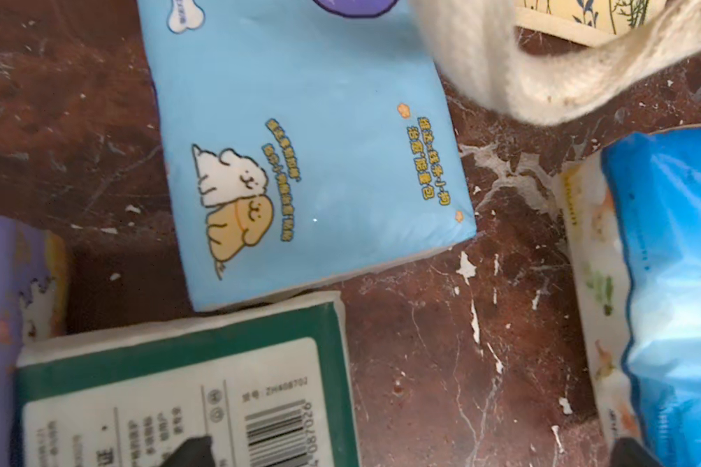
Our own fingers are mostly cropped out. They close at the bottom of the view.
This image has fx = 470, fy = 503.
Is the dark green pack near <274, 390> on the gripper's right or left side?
left
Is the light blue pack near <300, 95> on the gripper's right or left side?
left
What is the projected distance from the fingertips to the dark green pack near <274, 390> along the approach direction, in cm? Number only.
4.0
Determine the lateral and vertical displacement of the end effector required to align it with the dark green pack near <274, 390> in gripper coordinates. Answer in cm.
4.3 left, 2.4 down
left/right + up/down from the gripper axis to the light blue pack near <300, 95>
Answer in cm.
3.9 left, 4.6 up
